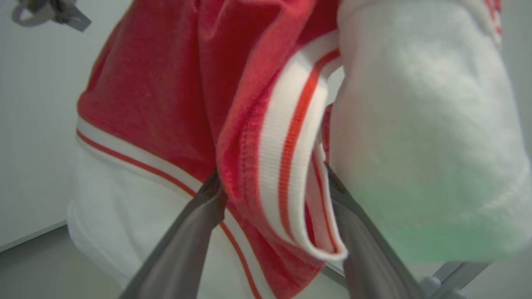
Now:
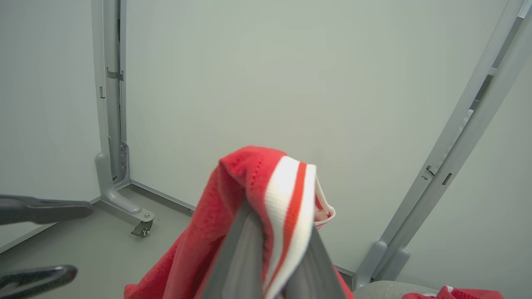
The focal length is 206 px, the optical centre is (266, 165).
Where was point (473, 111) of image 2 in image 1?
out of view
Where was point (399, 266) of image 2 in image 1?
out of view
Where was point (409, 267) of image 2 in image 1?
out of view
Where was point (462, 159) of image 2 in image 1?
out of view
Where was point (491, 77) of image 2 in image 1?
out of view
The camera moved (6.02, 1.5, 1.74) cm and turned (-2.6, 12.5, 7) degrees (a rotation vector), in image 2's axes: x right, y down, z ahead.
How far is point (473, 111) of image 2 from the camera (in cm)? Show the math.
Same point in image 1: out of view, so can't triangulate
Depth ≈ 47.4 cm
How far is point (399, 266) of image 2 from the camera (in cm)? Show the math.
Same point in image 1: out of view, so can't triangulate
Depth ≈ 59.0 cm
